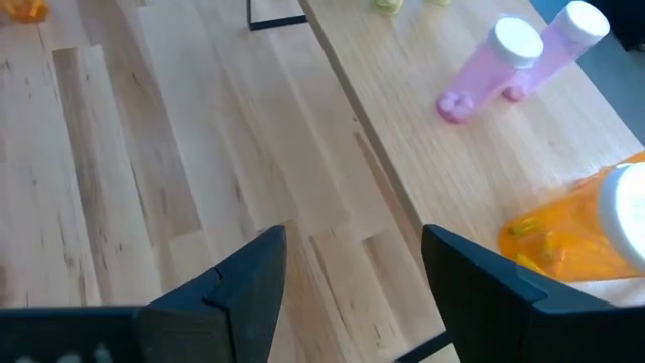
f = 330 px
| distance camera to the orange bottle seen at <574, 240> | 15 centimetres. |
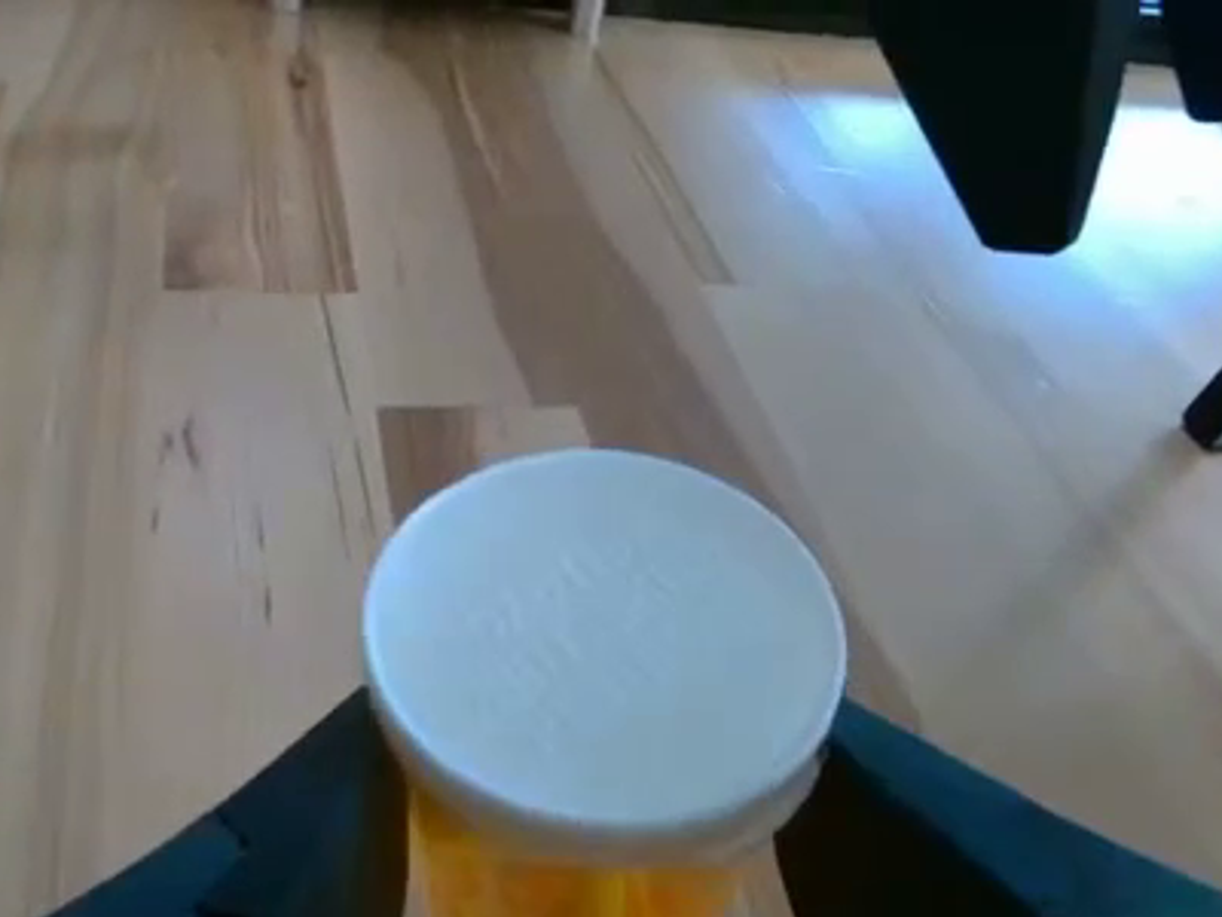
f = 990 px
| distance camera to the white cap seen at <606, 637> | 9 centimetres. |
